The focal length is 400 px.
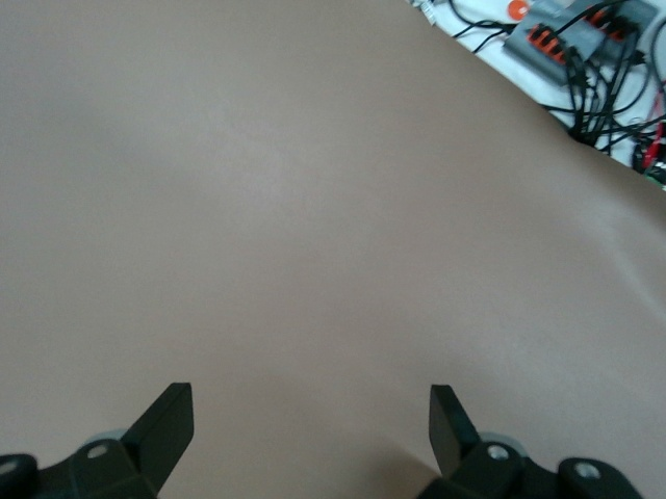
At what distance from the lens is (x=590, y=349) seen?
51.5 cm

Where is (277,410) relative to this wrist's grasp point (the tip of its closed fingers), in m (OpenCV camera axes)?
(-0.067, 0.142, 0.361)

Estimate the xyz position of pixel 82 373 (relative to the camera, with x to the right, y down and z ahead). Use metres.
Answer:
(-0.336, 0.159, 0.530)

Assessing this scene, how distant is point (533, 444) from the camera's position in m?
0.519

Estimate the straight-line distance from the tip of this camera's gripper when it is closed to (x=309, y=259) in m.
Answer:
0.362

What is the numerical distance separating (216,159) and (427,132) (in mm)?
273

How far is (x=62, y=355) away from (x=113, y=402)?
0.305ft

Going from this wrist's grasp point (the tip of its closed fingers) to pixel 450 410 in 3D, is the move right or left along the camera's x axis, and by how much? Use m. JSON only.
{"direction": "right", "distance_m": 0.047}

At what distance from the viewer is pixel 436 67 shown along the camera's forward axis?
51.3 cm

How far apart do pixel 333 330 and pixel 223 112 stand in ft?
1.035

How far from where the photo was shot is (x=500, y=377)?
518 millimetres

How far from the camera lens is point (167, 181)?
0.523 m

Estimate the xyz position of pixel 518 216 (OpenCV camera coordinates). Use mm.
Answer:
(234, -48, 514)

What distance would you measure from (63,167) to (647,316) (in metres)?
0.783

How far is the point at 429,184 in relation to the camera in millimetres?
516

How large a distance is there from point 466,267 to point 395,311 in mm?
107

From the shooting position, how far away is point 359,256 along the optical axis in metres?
0.520

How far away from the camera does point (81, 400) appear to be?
531 millimetres

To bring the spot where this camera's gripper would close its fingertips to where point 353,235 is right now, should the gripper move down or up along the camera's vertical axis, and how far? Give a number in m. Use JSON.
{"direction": "up", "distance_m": 0.086}

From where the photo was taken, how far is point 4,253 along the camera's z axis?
530 millimetres

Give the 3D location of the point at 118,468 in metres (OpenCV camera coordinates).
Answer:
(-0.055, 0.054, 0.100)

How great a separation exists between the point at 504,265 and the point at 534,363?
0.435 feet
